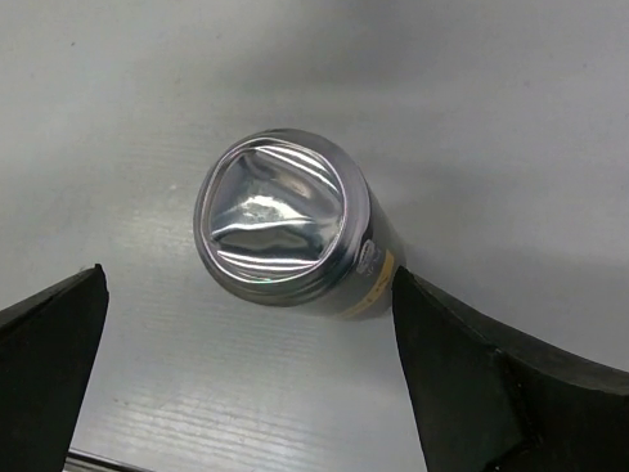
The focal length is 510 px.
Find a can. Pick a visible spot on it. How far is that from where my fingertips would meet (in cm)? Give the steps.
Where the fingertips would meet: at (246, 285), depth ≈ 14.9 cm
Can: at (293, 230), depth ≈ 14.7 cm
Forward = object depth - fingertip depth = 14.7 - 14.9 = -0.2 cm
Right of the fingertips ≈ 1.4 cm
Down from the fingertips ≈ -1.6 cm
Distance = √(forward² + right² + down²) = √((-0.2)² + 1.4² + (-1.6)²) = 2.1 cm
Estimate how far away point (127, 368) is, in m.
0.315
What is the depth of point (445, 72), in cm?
29.9
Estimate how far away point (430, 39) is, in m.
0.306
